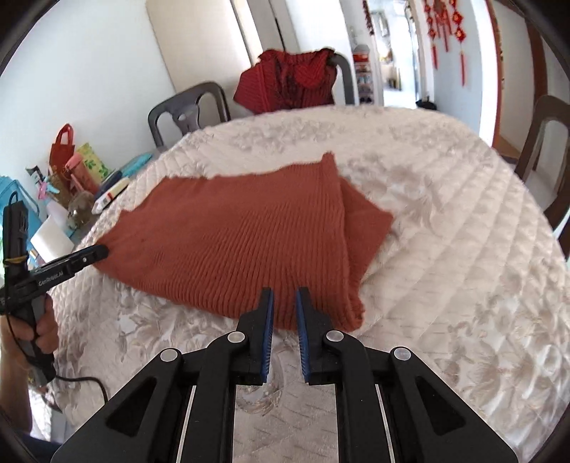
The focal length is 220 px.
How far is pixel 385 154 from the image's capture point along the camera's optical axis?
25.1 centimetres

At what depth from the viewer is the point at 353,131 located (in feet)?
1.06

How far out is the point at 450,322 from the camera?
10.2cm

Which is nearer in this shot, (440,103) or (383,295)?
(383,295)

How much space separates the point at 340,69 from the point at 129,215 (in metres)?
0.79

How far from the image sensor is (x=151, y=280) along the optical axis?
16.9cm

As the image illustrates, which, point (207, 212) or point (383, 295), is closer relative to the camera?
point (383, 295)

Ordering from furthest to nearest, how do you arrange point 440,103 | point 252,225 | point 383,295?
point 440,103
point 252,225
point 383,295

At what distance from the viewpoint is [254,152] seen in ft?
1.12

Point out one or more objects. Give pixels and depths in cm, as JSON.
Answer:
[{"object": "garment", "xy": [242, 242], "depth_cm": 16.4}]

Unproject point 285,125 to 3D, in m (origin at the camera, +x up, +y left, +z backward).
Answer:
(0.241, -0.006, -0.418)

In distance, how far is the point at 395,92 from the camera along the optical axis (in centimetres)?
300.3

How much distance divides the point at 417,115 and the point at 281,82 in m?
0.49

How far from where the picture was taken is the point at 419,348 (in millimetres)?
99

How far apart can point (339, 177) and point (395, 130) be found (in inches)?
7.98

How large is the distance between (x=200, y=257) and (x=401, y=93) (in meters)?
4.49

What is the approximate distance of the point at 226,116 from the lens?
2.294 feet

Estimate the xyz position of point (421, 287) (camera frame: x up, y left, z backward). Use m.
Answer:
(-0.032, -0.094, -0.126)
